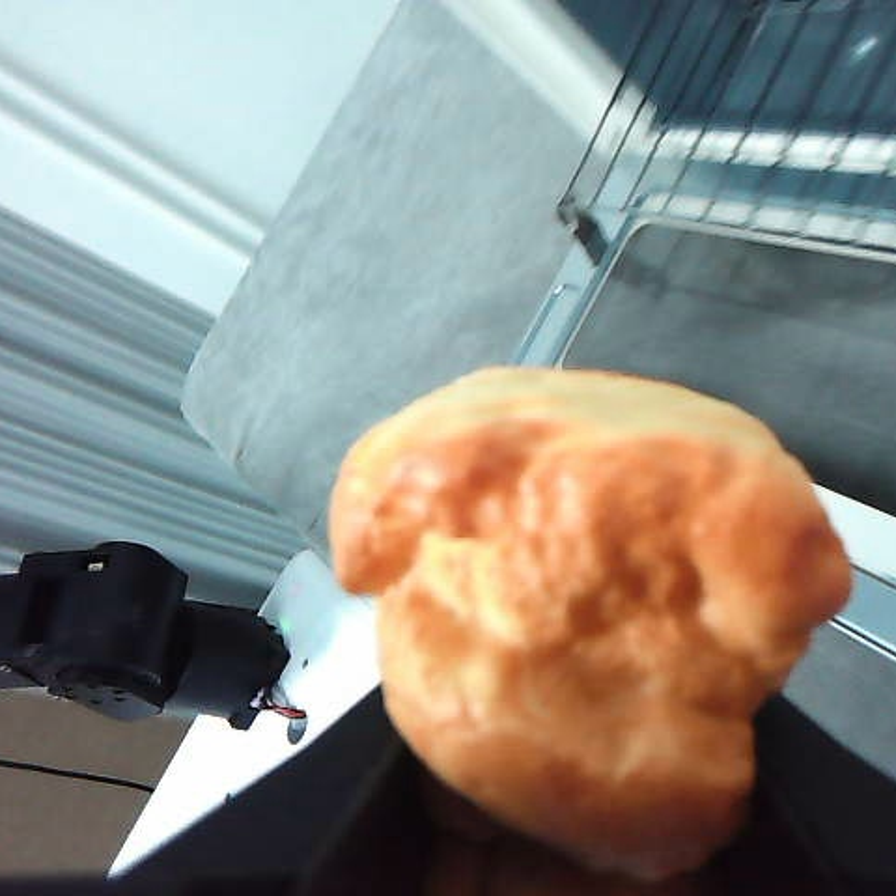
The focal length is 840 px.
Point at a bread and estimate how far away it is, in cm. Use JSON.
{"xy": [602, 560], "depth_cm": 7.2}
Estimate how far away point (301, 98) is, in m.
1.239
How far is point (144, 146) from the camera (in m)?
1.253
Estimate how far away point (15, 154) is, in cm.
120.8
